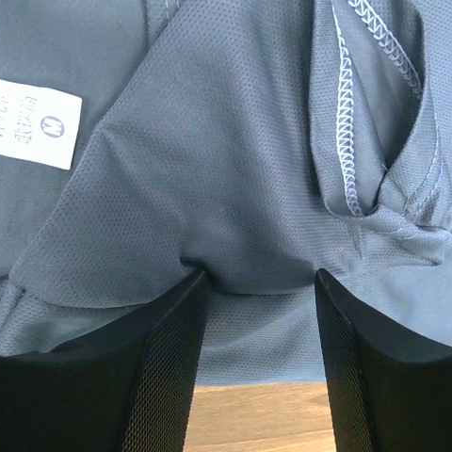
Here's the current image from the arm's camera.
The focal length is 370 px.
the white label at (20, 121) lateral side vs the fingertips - Left.
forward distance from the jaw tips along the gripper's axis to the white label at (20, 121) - 15 millimetres.
